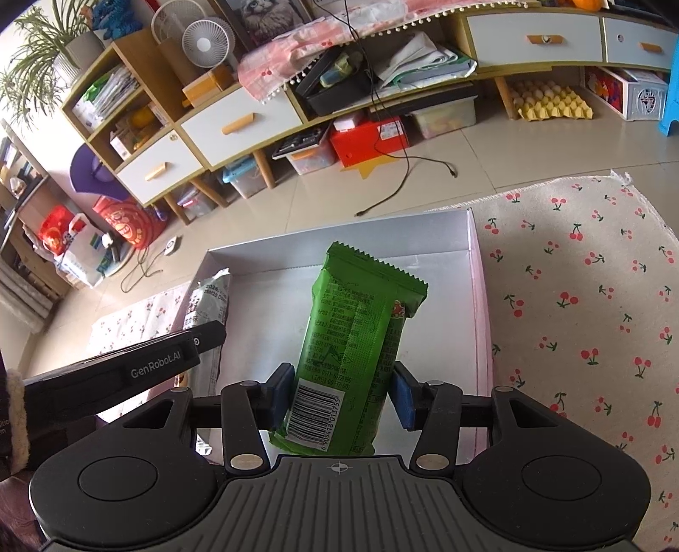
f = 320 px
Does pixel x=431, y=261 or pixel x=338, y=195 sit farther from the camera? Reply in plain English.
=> Pixel x=338, y=195 sits farther back.
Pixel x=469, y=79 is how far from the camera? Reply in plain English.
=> Approximately 67.2 cm.
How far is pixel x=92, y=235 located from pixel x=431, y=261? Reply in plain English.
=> Roughly 179.5 cm.
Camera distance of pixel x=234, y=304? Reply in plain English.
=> 30.0 cm, roughly.
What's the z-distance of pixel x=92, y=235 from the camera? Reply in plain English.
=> Estimated at 130.9 cm.
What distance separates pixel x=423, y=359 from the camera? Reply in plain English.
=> Roughly 20.4 cm from the viewpoint.
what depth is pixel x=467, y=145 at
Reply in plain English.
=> Its depth is about 80.8 cm.
